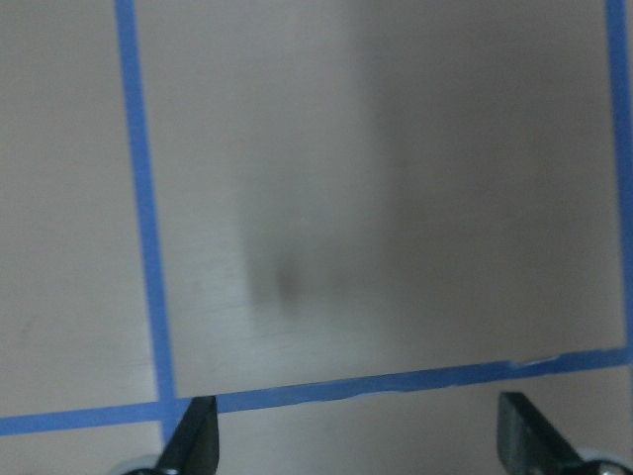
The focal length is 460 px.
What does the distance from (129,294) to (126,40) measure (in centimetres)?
12.8

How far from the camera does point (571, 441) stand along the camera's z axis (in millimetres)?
238

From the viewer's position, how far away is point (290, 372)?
0.777 ft

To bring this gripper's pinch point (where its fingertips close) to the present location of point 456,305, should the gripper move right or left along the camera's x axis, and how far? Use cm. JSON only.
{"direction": "right", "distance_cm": 5.8}

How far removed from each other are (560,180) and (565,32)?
0.244ft

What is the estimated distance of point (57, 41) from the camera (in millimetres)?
230

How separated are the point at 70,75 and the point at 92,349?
0.460 feet

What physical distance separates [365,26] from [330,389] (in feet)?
0.609

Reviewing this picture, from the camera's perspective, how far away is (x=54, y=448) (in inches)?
9.39

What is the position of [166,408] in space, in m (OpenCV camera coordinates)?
(-0.080, 0.089, 0.238)

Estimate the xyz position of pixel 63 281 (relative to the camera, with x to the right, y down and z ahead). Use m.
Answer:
(-0.132, 0.023, 0.235)

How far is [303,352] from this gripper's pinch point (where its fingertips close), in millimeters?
79

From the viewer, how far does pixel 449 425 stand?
23.8cm

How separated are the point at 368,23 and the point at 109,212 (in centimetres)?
16.2

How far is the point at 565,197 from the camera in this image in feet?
0.763

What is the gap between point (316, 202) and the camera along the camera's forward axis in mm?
233

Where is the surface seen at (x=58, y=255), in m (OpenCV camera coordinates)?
(-0.134, 0.010, 0.234)

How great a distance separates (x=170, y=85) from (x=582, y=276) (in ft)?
0.757

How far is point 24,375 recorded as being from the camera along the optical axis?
9.33 inches

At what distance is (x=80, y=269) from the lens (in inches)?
9.24

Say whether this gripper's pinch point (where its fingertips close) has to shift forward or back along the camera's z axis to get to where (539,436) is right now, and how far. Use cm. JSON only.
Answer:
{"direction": "back", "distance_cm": 4.2}

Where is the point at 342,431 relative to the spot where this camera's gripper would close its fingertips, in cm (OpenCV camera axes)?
(0.0, 4.3, 7.8)
